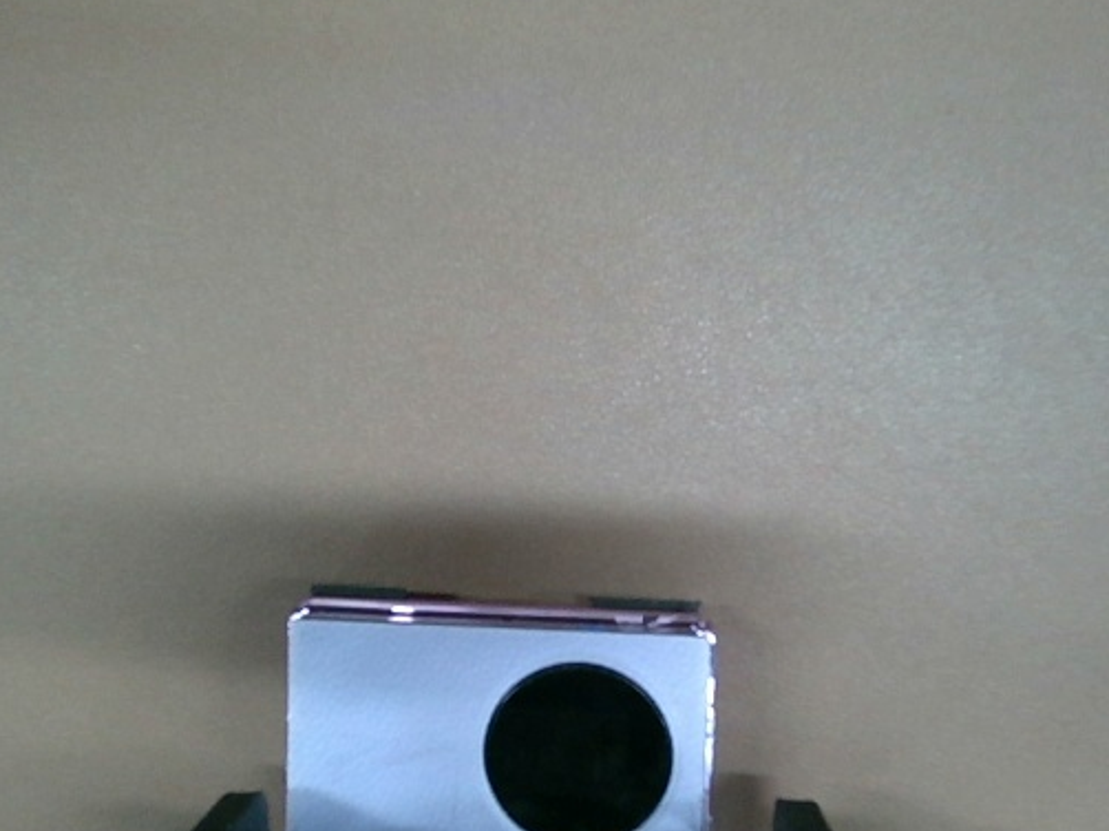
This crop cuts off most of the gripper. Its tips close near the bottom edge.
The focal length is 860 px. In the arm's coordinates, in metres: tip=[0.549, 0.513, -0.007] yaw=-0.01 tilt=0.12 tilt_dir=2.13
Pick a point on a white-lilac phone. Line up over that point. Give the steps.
White-lilac phone: pixel (500, 823)
Spot straight below the gripper: (528, 816)
Offset right in the picture ≈ -0.002 m
Offset up in the picture ≈ 0.007 m
Picture right, in the arm's axes = (cos(yaw), sin(yaw)) = (cos(-0.01), sin(-0.01)) = (1.000, -0.010)
Picture up, in the arm's axes = (-sin(yaw), cos(yaw)) = (0.010, 1.000)
Move = offset right × picture right + offset up × picture up = -0.002 × (1.000, -0.010) + 0.007 × (0.010, 1.000) = (-0.002, 0.007) m
New position = tip + move = (0.549, 0.513) + (-0.002, 0.007) = (0.547, 0.520) m
Length of the move = √((-0.002)² + 0.007²) = 0.007 m
Already lined up (within 0.02 m)? 0.007 < 0.02, so yes
